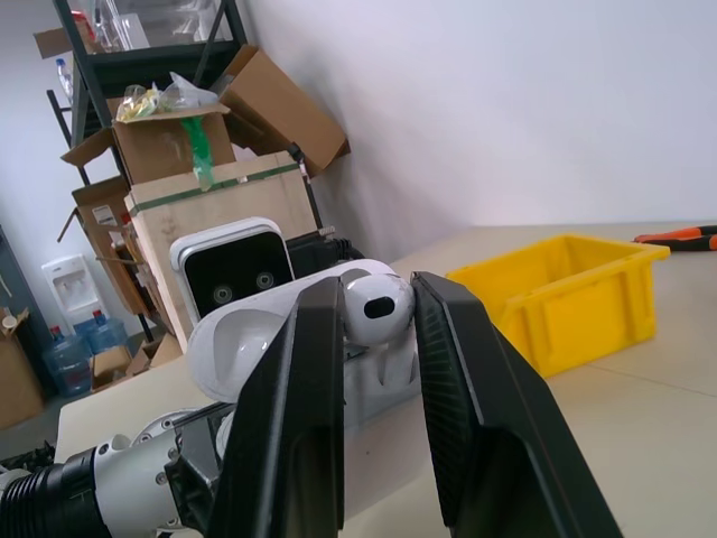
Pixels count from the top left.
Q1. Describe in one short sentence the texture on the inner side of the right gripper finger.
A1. It has a series of fine parallel ridges.

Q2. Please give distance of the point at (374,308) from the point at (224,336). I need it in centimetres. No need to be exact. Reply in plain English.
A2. The actual distance between the point at (374,308) and the point at (224,336) is close to 4 centimeters.

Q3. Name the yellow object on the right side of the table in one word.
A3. Bin

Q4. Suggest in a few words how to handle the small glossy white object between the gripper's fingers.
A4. Grip gently, avoid squeezing hard

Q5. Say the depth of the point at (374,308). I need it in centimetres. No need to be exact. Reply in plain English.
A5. The range from the camera to the point at (374,308) is 9 centimeters.

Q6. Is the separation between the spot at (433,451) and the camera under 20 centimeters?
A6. Yep

